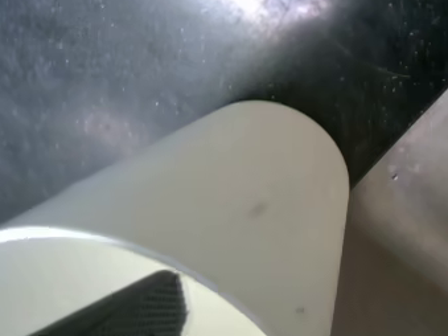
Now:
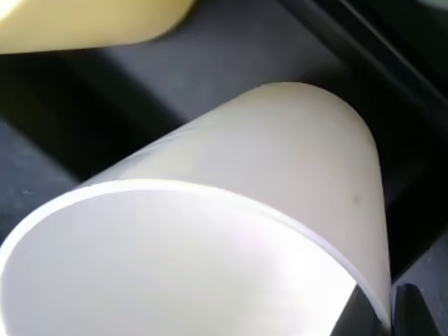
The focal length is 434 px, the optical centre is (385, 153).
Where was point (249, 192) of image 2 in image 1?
moved
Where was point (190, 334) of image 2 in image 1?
out of view
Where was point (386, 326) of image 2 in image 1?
on the gripper
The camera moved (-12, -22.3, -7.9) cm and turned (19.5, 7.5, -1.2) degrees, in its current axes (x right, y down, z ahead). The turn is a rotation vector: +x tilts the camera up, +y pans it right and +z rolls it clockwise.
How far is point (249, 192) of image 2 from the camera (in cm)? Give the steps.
Same point in image 1: it moved, so can't triangulate
Estimated depth ~ 6.9 cm
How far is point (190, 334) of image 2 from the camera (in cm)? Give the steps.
Same point in image 1: out of view, so can't triangulate
Estimated depth ~ 10.7 cm
